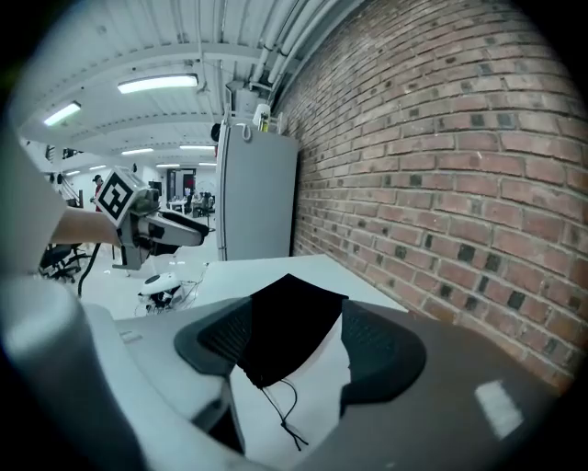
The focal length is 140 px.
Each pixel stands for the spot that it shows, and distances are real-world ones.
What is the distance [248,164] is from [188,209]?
496.1 cm

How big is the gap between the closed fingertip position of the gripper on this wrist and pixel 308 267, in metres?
0.53

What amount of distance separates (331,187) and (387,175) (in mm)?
328

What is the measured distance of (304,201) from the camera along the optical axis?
1.00 metres

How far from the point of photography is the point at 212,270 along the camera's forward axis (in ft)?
1.60

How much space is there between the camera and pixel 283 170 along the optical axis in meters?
0.92

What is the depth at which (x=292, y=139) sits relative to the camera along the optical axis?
89.1 centimetres

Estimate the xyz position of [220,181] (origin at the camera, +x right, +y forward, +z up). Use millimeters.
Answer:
(-479, 769, 317)

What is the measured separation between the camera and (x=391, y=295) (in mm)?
412

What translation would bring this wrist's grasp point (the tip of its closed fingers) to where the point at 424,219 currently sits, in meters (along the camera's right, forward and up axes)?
(0.378, 0.215, 0.092)

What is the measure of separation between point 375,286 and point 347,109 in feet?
2.72

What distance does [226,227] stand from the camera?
2.808 ft

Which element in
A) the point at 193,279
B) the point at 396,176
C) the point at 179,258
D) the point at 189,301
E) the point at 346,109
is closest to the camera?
the point at 396,176

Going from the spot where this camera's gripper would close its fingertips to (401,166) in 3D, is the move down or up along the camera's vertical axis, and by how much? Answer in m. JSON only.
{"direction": "up", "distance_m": 0.271}

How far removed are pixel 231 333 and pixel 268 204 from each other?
36.41 inches

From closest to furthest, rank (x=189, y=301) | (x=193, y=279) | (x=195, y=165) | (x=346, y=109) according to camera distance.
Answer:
(x=346, y=109) < (x=189, y=301) < (x=193, y=279) < (x=195, y=165)

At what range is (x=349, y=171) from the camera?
0.59 m

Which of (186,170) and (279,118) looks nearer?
(279,118)

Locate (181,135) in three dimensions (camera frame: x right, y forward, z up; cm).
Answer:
(-319.9, 269.0, 268.3)

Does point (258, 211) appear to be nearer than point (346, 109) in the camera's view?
No

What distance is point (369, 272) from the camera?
1.669ft

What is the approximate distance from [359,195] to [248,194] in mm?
672

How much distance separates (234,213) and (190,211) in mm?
4891

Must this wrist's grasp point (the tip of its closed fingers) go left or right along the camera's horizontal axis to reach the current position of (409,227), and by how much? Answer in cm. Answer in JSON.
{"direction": "right", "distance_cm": 35.9}

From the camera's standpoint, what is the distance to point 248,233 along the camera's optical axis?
3.052ft

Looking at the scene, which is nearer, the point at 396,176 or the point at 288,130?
the point at 396,176

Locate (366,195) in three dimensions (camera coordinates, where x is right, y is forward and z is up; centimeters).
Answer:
(27.9, 51.8, 15.1)
